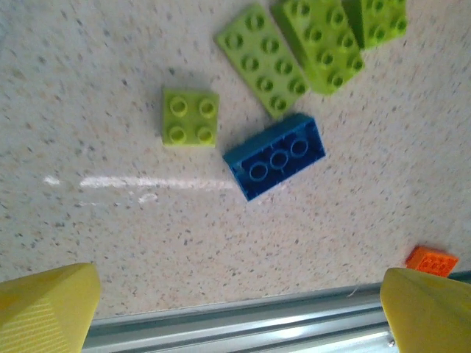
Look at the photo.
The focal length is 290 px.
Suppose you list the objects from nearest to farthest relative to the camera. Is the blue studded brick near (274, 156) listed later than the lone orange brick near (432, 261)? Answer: no
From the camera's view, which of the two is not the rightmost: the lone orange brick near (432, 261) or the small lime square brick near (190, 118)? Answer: the small lime square brick
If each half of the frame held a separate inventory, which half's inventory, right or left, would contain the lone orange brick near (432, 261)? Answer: right
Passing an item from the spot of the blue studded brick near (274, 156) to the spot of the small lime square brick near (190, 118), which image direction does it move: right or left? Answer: left
